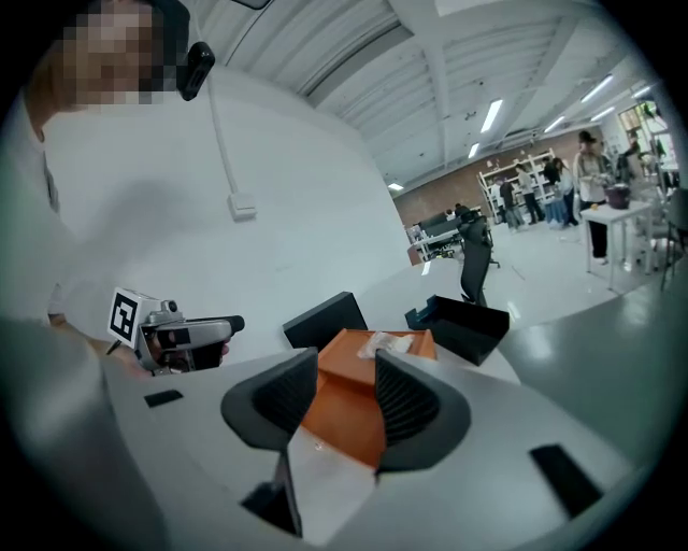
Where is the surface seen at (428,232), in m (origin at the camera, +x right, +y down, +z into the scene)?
(1.945, -0.924, 3.487)

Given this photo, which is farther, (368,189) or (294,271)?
(368,189)

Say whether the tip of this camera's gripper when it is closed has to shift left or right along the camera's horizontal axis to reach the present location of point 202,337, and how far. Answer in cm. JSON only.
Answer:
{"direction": "left", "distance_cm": 16.7}

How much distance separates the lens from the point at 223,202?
1.540 ft

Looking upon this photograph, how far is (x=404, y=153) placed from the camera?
298.4 cm

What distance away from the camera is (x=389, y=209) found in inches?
71.56

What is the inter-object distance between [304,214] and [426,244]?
12.014 feet

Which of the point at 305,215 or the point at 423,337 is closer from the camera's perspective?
the point at 423,337

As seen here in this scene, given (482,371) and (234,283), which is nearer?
(482,371)

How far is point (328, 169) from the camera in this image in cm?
102.8

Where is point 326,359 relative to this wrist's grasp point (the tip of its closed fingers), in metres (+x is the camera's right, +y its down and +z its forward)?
(-0.037, 0.156, 0.254)

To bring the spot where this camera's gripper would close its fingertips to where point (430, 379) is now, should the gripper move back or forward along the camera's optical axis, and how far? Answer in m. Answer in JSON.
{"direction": "back", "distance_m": 0.041}

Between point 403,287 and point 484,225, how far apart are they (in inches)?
41.63

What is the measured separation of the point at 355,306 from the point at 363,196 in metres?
1.148

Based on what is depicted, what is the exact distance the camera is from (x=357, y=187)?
4.268 feet

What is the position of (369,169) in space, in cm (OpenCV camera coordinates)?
(28.5, -120.1, 169.8)

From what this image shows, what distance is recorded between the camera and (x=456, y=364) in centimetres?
26.5

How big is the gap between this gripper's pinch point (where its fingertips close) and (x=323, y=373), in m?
0.327

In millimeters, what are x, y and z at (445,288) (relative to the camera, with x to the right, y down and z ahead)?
(395, 64, 576)

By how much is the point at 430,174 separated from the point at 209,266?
573.3 centimetres

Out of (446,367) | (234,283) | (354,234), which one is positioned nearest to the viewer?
(446,367)

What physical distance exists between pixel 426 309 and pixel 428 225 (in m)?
3.671

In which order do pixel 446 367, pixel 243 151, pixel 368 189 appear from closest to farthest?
pixel 446 367, pixel 243 151, pixel 368 189

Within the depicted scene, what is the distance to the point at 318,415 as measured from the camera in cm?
27.3

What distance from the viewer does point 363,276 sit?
102.8 centimetres

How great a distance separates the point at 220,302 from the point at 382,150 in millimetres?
3483

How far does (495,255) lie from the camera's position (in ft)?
8.478
